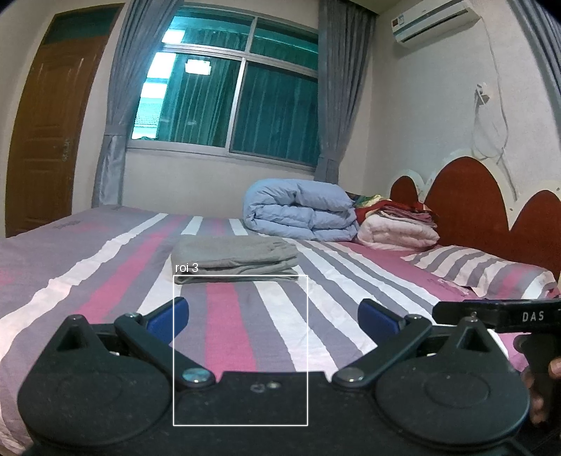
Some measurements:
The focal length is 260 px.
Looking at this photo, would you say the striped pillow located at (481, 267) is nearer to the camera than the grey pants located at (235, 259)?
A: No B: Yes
A
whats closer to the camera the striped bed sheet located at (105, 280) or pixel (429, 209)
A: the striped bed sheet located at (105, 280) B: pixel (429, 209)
A
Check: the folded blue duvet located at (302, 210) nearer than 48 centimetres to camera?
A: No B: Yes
A
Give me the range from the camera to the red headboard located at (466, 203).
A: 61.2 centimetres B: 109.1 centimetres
B
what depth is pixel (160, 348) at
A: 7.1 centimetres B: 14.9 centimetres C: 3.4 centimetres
A
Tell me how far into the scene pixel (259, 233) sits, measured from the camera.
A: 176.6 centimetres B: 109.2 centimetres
B
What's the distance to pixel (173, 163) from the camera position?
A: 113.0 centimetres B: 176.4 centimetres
B
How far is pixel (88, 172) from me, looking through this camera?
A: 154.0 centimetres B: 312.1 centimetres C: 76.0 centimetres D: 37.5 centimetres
A
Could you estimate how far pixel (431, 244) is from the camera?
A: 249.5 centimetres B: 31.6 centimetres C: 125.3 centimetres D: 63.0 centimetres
C
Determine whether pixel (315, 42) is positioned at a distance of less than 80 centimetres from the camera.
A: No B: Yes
A
